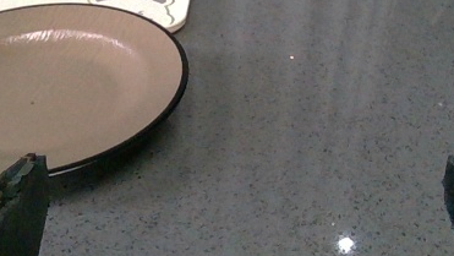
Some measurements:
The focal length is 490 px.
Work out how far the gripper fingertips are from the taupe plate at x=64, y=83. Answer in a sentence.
The fingertips are 12.2 inches from the taupe plate.
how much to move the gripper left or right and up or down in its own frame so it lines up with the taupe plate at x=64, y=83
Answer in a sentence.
Move the gripper 4.5 inches left and 5.6 inches down.
